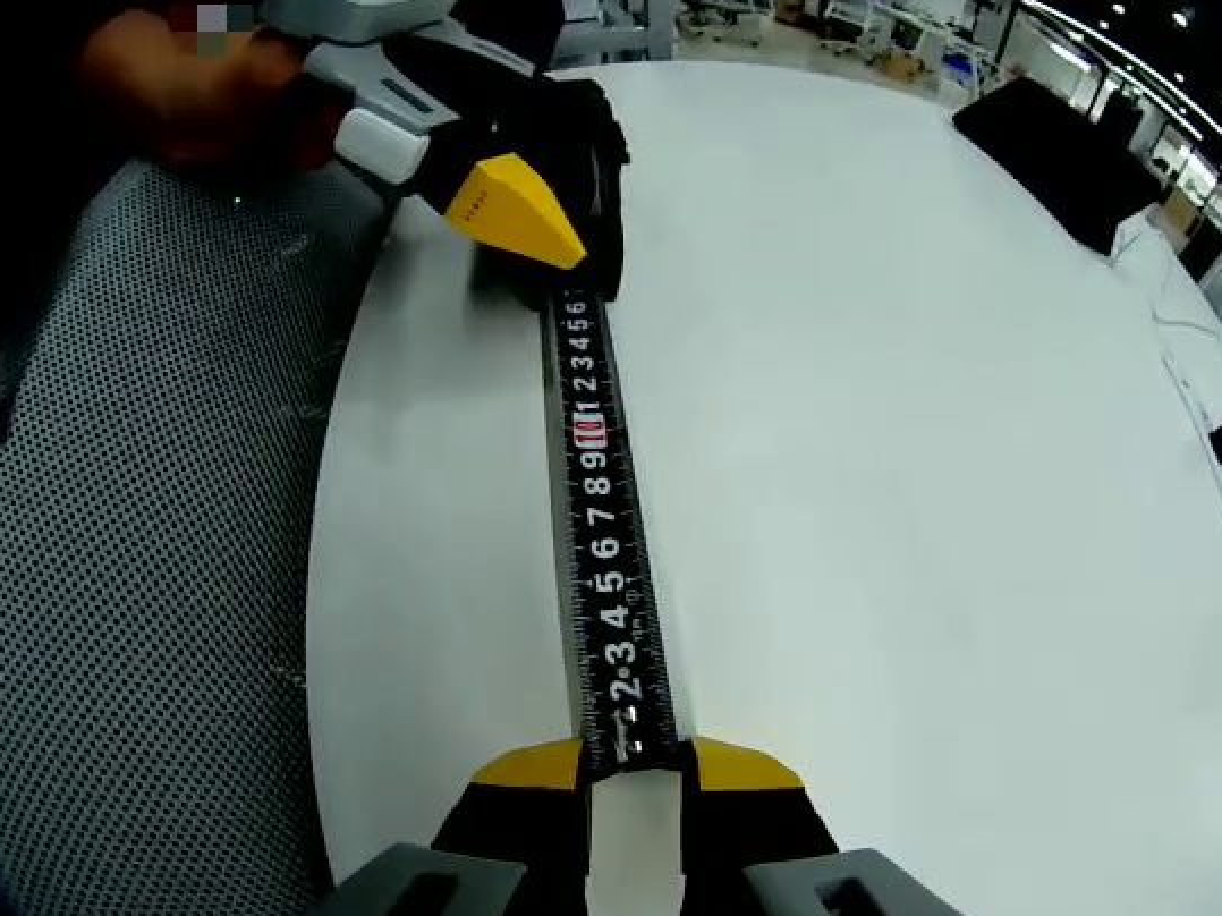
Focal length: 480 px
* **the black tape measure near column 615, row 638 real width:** 2 cm
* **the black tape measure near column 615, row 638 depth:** 12 cm
